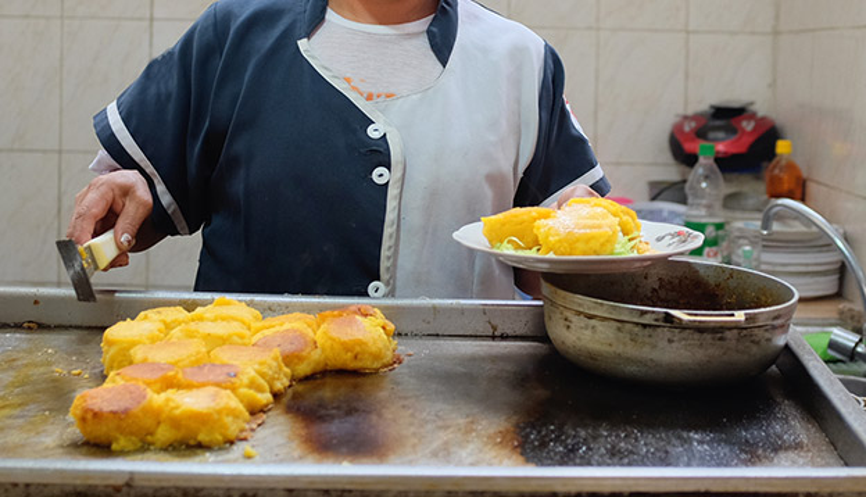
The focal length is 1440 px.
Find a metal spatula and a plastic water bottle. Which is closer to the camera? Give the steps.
Metal spatula: pixel (86, 261), depth: about 160.0 cm
Plastic water bottle: pixel (707, 204), depth: about 300.9 cm
Compare the depths: 160.0 < 300.9
Closer to the camera: metal spatula
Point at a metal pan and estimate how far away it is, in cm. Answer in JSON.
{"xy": [671, 322], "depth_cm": 144.5}
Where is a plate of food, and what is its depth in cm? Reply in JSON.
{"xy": [578, 238], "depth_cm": 149.0}
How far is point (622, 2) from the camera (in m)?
3.120
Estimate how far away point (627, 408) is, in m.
1.458
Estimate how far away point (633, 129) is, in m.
3.159
